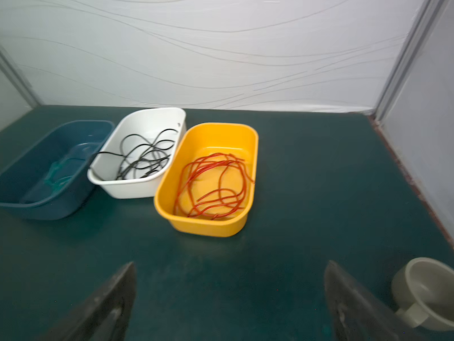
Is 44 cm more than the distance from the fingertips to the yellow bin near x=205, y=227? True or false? true
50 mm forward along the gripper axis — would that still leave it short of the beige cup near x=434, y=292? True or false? true
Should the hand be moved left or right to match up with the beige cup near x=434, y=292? right
